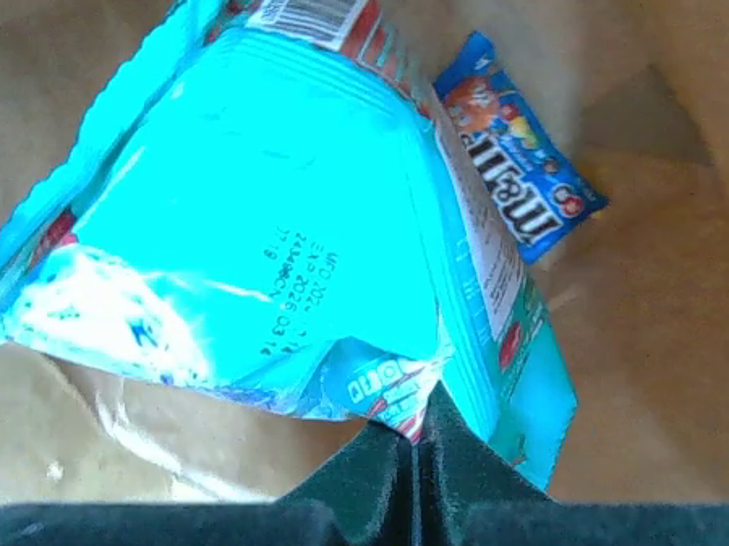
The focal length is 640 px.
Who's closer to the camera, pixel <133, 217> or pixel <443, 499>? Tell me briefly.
pixel <443, 499>

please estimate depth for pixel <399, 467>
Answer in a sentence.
It's roughly 9.2 centimetres from the lens.

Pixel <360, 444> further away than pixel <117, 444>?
No.

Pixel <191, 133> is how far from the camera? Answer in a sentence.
It's 11.0 centimetres away.

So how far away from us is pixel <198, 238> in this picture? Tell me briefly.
Estimated at 10.3 centimetres.

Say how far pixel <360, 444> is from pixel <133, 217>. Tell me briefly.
~5.0 centimetres

